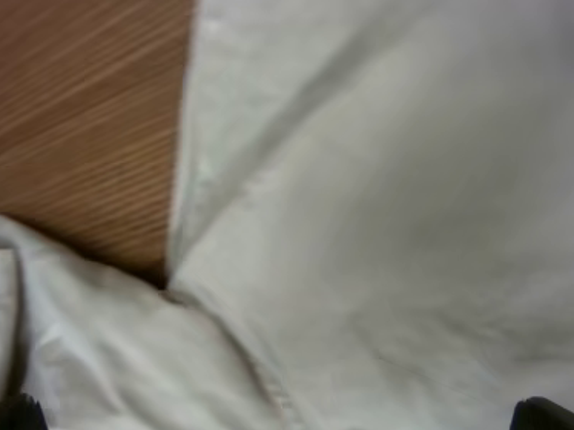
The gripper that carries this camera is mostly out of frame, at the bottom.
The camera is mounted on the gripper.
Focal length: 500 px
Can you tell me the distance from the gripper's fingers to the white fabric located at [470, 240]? About 15.5 centimeters.
